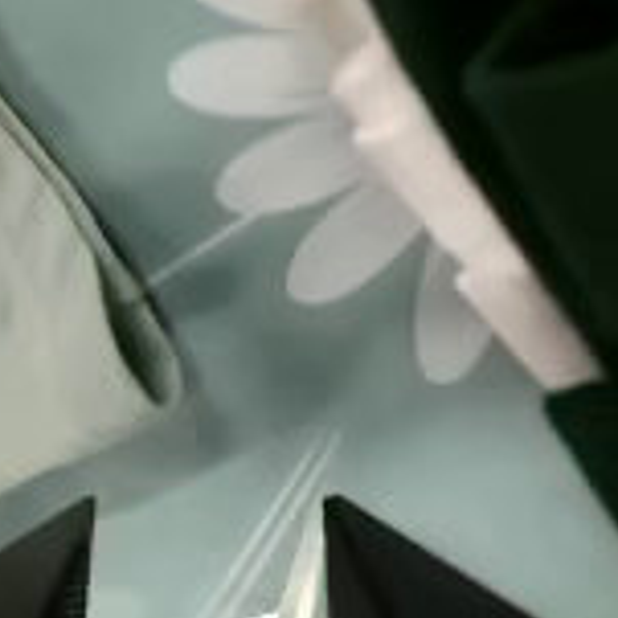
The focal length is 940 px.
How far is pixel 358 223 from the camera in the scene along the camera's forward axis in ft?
0.612

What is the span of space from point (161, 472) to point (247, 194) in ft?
0.271

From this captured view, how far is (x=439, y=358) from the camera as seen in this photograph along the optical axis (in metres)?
0.194

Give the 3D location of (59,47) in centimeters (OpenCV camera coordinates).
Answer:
(-5.1, -5.4, 19.0)

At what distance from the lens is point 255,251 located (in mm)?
198

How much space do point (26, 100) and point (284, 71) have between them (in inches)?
2.35

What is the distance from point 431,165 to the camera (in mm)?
175

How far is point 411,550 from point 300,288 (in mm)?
60

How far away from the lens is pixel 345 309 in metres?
0.197

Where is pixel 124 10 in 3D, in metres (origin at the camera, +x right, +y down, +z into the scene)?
(-0.036, -0.058, 0.182)

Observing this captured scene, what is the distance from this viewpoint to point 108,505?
0.248 metres

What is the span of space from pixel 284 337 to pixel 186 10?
0.232 ft

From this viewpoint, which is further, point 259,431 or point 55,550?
point 259,431

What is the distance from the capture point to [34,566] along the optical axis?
0.149m

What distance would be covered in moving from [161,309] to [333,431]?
4.8cm

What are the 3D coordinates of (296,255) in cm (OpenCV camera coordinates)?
(-0.3, -1.1, 19.5)

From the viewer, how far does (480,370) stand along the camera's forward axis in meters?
0.192

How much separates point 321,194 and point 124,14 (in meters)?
0.052

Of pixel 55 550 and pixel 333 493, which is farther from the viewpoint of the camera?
pixel 333 493

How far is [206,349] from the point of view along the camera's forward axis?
0.701 feet
